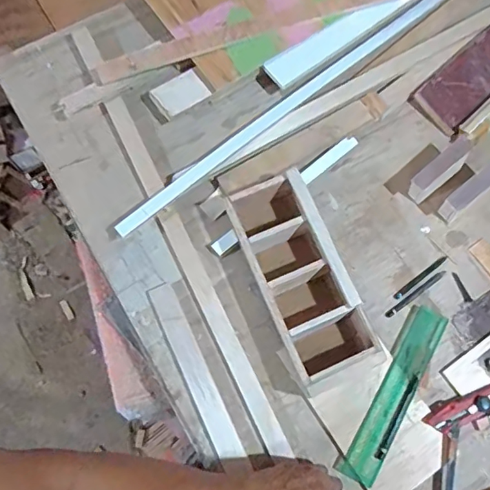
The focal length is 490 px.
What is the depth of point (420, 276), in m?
0.723
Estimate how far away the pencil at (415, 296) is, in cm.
72.2
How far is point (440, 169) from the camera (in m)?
0.727
